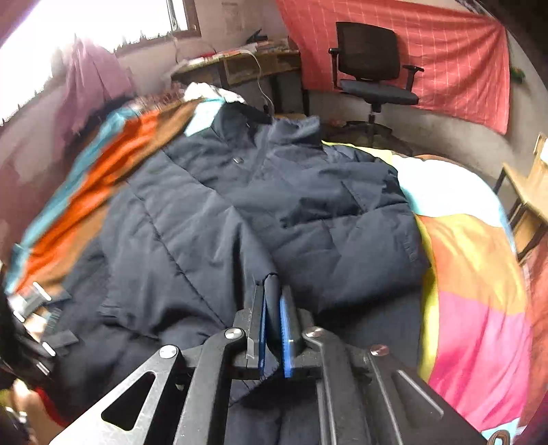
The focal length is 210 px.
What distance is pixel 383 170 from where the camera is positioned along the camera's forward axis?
0.293 meters

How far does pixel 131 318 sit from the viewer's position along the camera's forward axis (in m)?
0.191

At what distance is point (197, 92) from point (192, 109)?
25.0cm

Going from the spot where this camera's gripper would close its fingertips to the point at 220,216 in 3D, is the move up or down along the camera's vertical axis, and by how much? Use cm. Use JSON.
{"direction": "up", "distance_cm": 6.0}

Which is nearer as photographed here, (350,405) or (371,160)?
(350,405)

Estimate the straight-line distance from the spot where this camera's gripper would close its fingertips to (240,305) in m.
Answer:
0.059

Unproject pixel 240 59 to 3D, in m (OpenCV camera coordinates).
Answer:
(-0.142, -0.864, 0.741)

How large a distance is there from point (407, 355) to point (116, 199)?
485 millimetres

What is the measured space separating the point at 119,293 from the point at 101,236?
0.503ft

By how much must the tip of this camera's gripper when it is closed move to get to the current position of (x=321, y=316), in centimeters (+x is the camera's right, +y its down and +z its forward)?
(4.6, 3.6, 5.2)

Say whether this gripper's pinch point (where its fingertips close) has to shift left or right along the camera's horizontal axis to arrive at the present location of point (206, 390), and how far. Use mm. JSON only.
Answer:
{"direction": "left", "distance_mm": 19}

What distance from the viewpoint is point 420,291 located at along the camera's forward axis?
18.1 cm

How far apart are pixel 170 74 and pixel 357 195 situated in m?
1.090

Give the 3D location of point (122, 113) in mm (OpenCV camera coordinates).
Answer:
(-524, -438, 511)

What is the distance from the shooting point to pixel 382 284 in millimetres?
181

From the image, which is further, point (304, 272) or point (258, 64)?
point (258, 64)

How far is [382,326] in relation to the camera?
0.542ft

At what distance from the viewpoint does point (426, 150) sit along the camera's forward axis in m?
1.284

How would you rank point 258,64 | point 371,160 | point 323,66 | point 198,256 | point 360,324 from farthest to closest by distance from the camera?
point 323,66, point 258,64, point 371,160, point 198,256, point 360,324

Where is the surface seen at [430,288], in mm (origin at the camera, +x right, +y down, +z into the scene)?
(189, 60, 193)

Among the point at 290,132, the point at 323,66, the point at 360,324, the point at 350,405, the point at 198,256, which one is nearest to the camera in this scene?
the point at 350,405

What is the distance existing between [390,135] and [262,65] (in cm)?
100.9

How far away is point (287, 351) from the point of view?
68 mm

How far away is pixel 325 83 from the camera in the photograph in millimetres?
1324

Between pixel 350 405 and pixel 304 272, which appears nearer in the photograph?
pixel 350 405

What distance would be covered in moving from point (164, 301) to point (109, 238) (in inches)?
7.60

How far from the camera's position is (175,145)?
439 mm
